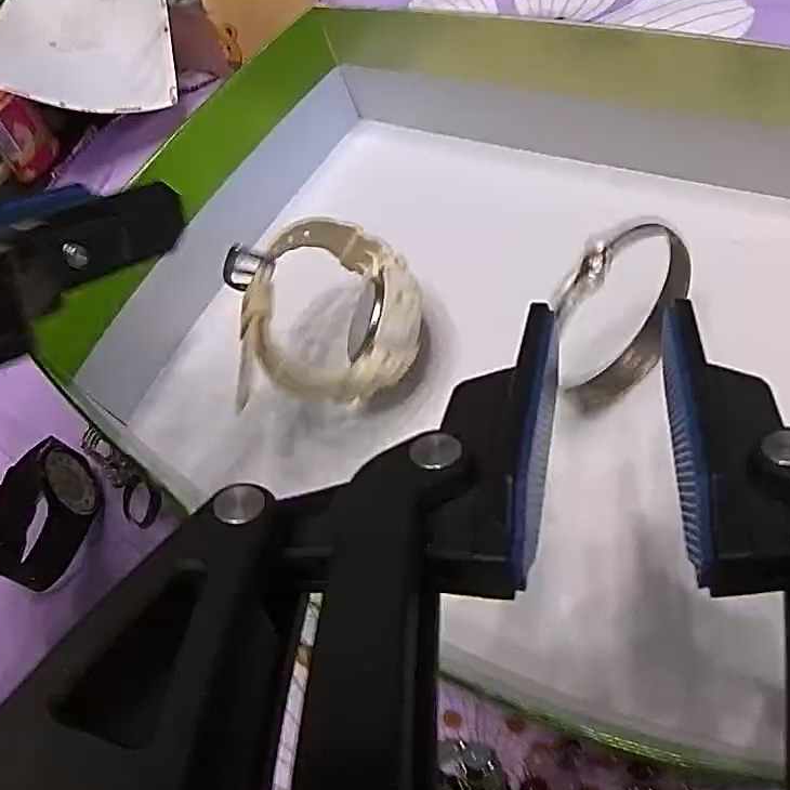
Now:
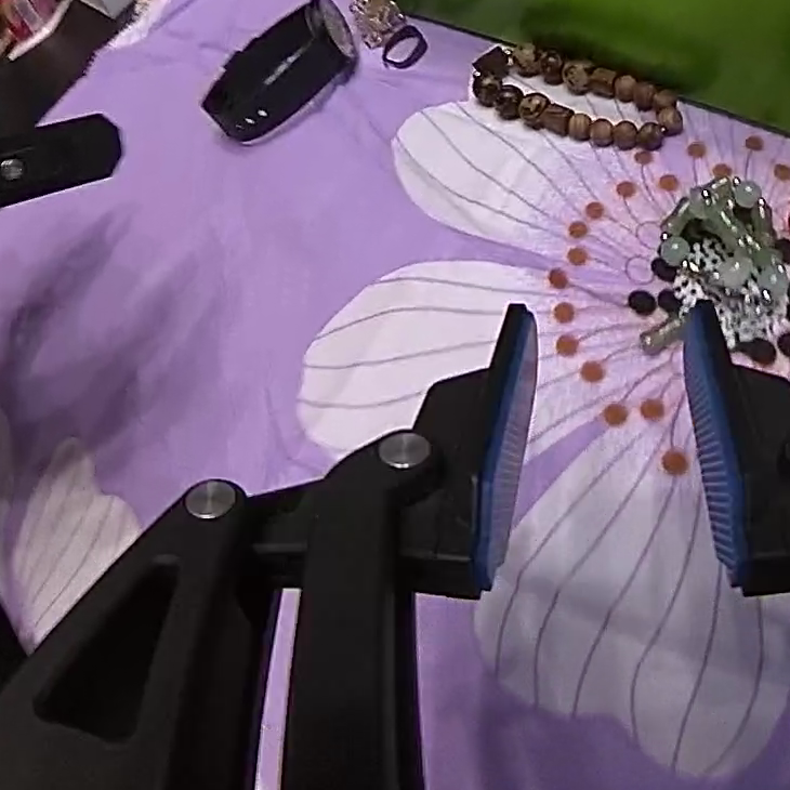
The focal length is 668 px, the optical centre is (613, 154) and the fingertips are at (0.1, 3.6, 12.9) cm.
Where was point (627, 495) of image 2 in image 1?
out of view
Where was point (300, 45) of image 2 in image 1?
[46, 501]
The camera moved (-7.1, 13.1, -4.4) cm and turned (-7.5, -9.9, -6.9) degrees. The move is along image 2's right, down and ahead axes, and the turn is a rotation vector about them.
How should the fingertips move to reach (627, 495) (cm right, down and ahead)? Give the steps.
Match in image 1: out of view, so can't triangulate
Depth by eye ~ 14.4 cm
Right of the camera ~ 0.3 cm
Down from the camera ~ 8.1 cm
Offset = (right, down, depth) - fingertips = (0.3, 8.1, 14.4) - (0.1, 3.6, 12.9) = (0.2, 4.5, 1.5) cm
Is that point where the fingertips would close? no
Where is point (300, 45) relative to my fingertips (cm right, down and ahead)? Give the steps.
Match in image 1: (46, 501)
Lens distortion: too large to triangulate
Depth by eye ~ 24.6 cm
Right of the camera ~ -12.6 cm
Down from the camera ~ -4.4 cm
Offset = (right, down, depth) - fingertips = (-12.6, -4.4, 24.6) - (0.1, 3.6, 12.9) = (-12.7, -8.0, 11.7) cm
Is that point where the fingertips would close? no
